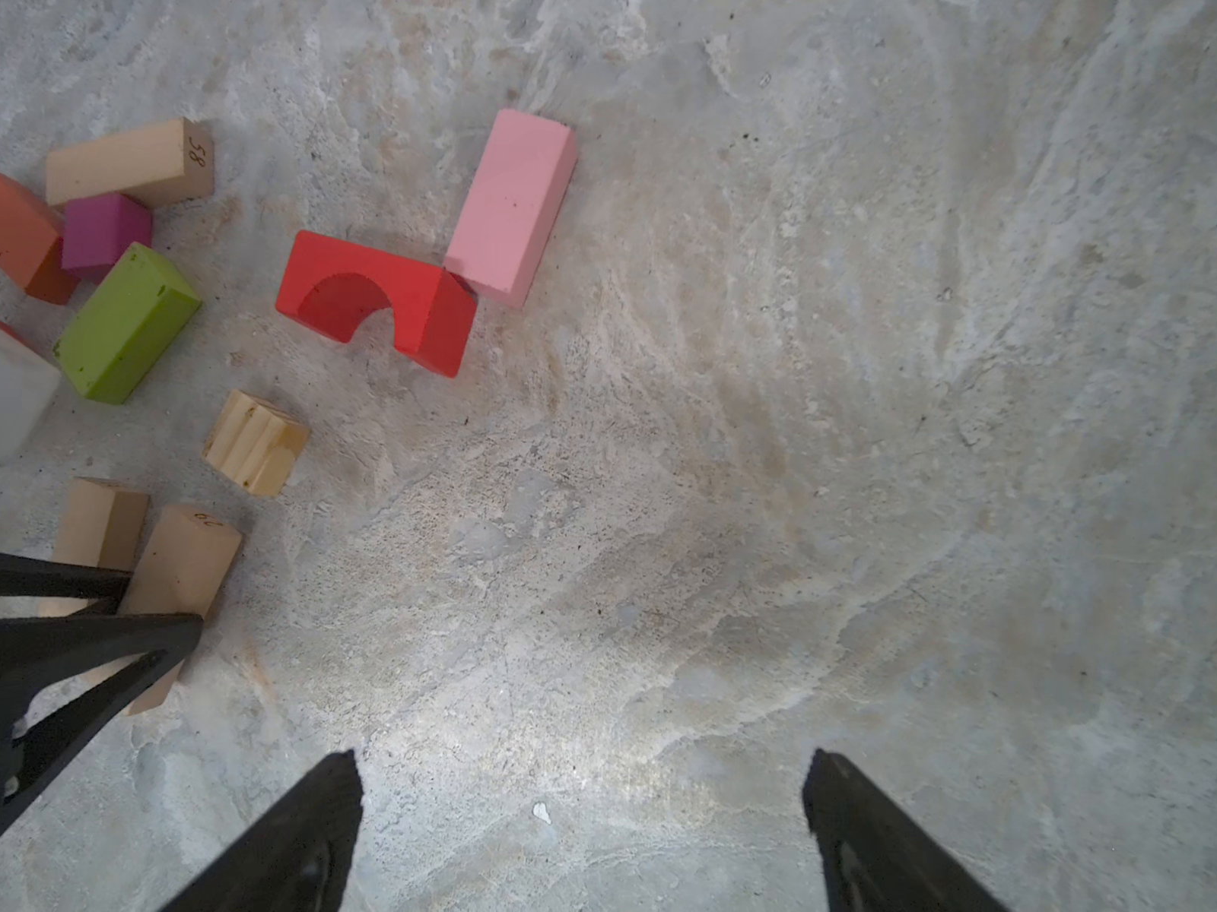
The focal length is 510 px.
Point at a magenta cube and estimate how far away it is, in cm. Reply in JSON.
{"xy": [105, 233], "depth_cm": 22.2}
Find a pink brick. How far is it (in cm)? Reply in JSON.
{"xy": [512, 204], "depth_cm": 18.4}
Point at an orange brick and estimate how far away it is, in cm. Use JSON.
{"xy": [14, 233], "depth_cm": 23.2}
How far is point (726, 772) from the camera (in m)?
0.174
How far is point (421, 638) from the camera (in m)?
0.198
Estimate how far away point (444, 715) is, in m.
0.194
